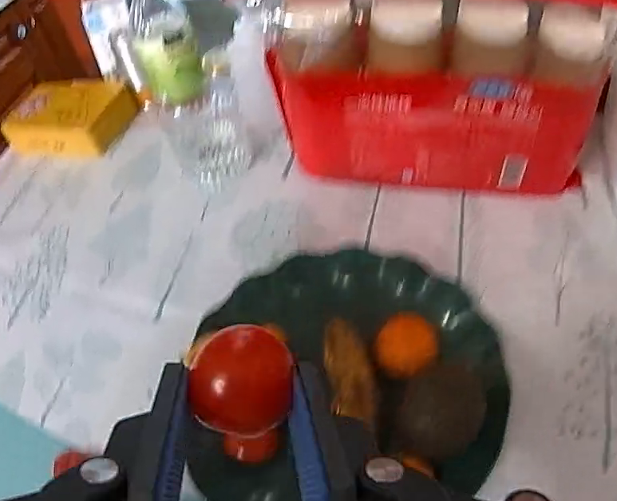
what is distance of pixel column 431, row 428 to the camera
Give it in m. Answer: Looks like 0.276 metres.
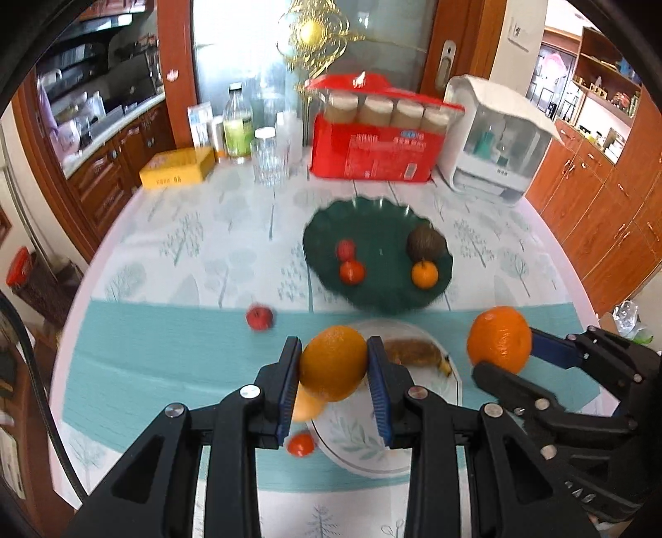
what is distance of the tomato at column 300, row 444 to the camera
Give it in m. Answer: Looks like 0.218 metres.
